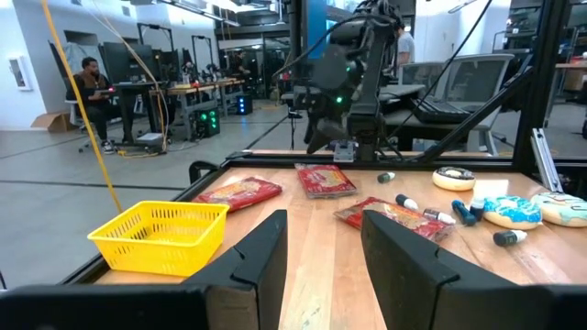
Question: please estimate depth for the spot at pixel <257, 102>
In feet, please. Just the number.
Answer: 19.8

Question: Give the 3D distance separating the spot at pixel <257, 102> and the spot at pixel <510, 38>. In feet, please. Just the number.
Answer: 14.3

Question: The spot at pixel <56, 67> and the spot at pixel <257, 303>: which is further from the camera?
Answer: spot at pixel <56, 67>

